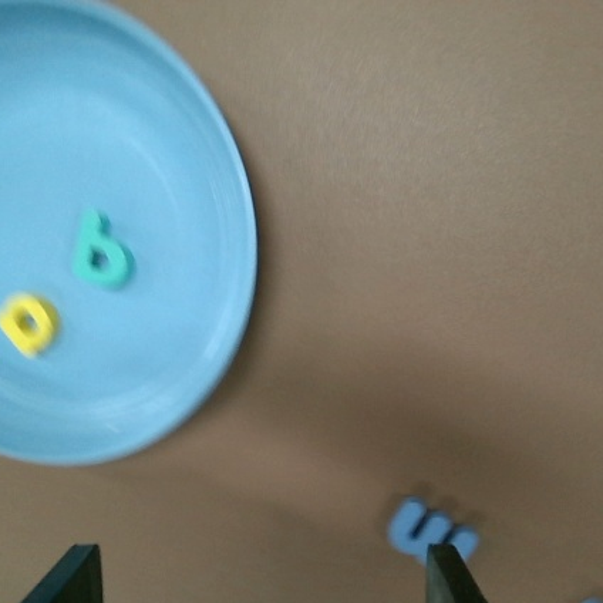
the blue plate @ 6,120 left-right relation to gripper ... left
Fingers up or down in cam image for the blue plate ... up
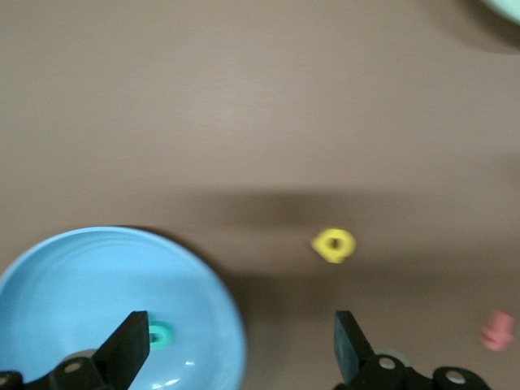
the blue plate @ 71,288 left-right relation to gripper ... left
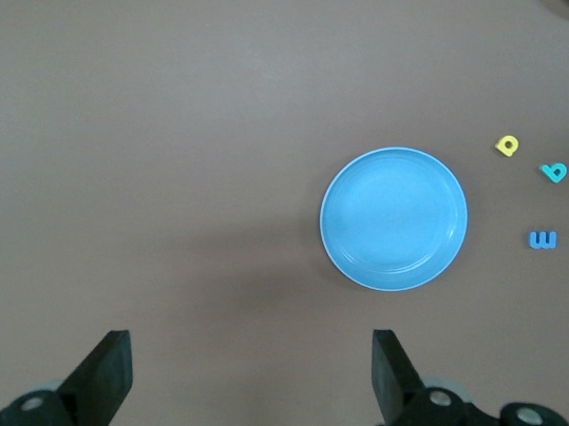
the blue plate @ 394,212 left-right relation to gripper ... right
